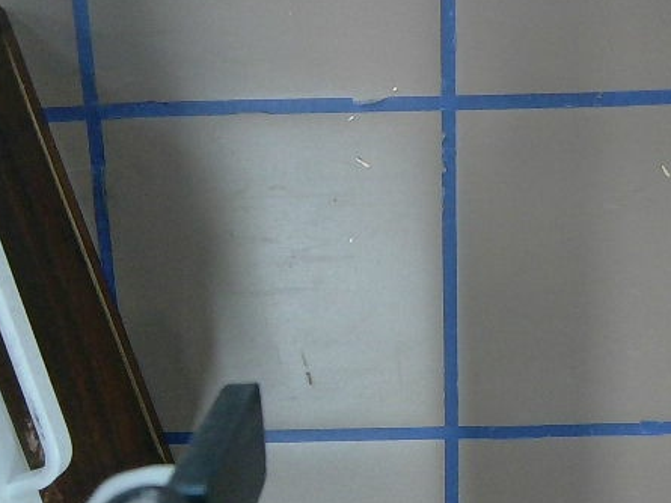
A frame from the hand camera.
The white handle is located 0.276 m from the end effector's fingertips.
